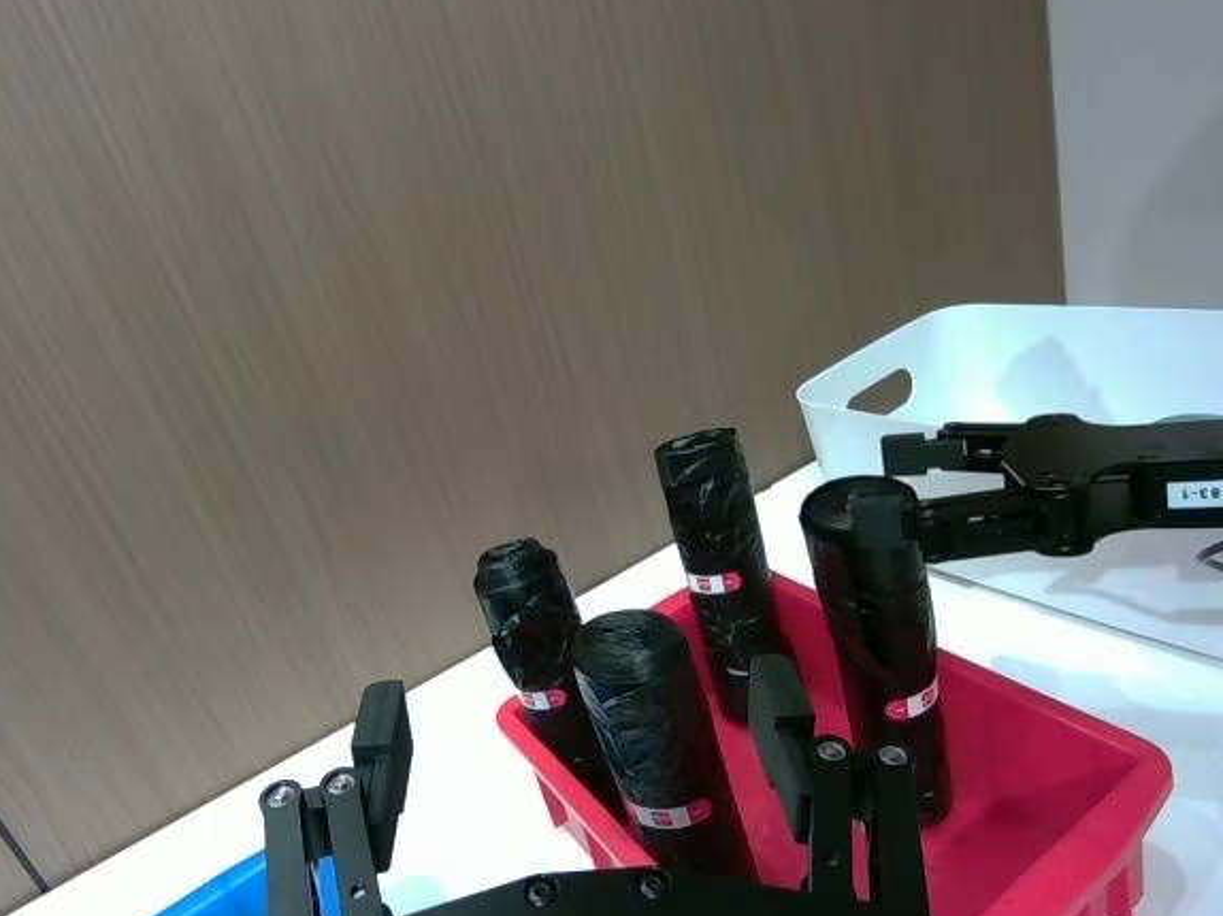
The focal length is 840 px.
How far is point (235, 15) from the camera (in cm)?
47.7
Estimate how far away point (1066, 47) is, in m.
0.755
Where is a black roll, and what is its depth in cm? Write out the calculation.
Location: (633, 657)
Endpoints: (612, 767), (713, 734)
Span in pixels = √((713 - 612)² + (767 - 734)²) = 106 px
Real span ≈ 3.9 cm
Distance = focal length · real span / span in pixels = 840 · 3.9 / 106 = 30.9 cm
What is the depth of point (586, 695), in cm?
30.2
